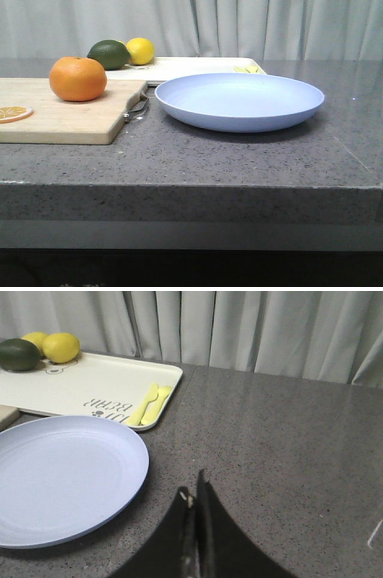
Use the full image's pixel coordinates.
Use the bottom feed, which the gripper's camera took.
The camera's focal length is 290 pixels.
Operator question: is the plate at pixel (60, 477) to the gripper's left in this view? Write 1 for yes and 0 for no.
1

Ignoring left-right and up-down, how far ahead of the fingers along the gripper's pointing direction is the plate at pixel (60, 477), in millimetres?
241 millimetres.

